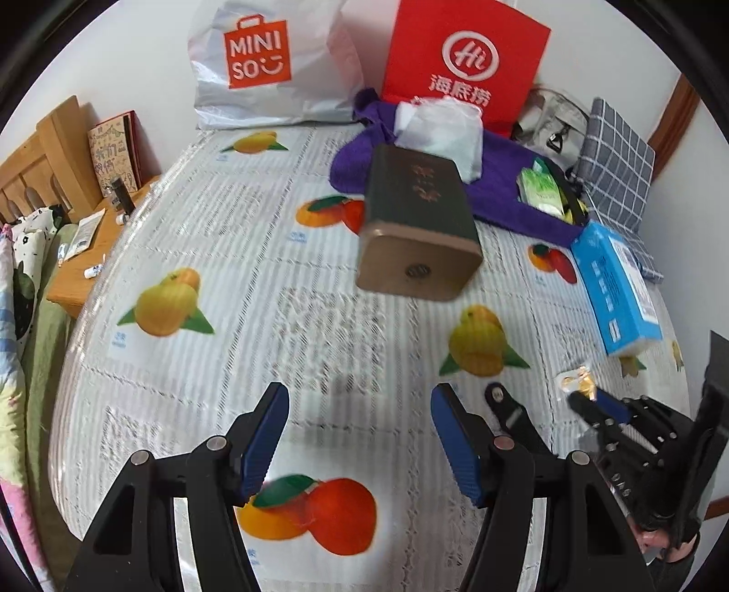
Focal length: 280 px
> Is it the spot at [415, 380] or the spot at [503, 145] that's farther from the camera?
the spot at [503, 145]
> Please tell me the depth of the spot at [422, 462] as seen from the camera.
15.7 centimeters
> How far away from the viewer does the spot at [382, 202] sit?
17.2 centimeters
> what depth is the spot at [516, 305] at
22.8 centimeters
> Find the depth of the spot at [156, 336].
16.6 centimeters
